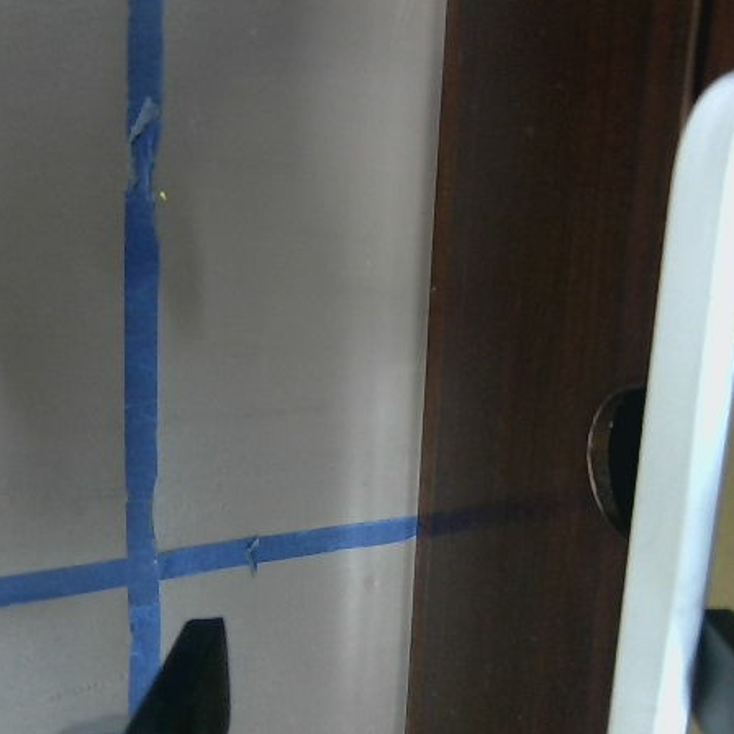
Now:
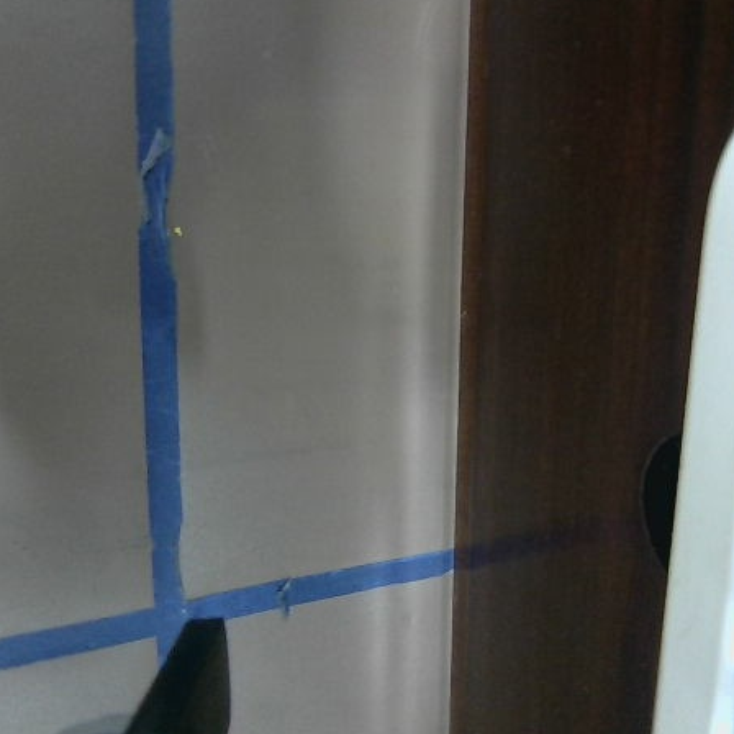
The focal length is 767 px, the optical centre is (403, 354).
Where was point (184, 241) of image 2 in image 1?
[168, 205]
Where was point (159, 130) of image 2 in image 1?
[148, 98]
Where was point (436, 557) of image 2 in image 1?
[400, 523]
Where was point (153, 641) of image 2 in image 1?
[124, 590]
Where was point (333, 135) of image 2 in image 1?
[313, 111]
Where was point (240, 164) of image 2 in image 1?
[223, 135]
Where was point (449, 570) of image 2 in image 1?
[412, 536]
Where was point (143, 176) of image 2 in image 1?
[131, 141]
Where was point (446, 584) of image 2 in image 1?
[409, 548]
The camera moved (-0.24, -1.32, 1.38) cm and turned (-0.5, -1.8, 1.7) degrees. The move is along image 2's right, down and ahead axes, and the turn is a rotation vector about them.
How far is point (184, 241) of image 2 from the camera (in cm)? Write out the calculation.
Match in image 1: (168, 205)
Lens distortion: small
Without the rotation = (168, 205) rotated by (0.5, 1.8, -1.7) degrees = (189, 206)
Shift in y = 206 - 241 = -35 px
Pixels from centre = 206 - 354 = -148 px
Depth = (focal length · move down - pixels from centre · move ahead) / shift = (767 · (-1.32) - (-148) · 1.38) / (-35) = (-1012.44 - (-204.24)) / (-35) = -808.2 / (-35) = 23.1 cm
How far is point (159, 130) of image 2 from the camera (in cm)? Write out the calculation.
Match in image 1: (148, 98)
Lens distortion: small
Without the rotation = (148, 98) rotated by (0.5, 1.8, -1.7) degrees = (166, 100)
Shift in y = 100 - 130 = -30 px
Pixels from centre = 100 - 354 = -254 px
Depth = (focal length · move down - pixels from centre · move ahead) / shift = (767 · (-1.32) - (-254) · 1.38) / (-30) = (-1012.44 - (-350.52)) / (-30) = -661.92 / (-30) = 22.1 cm
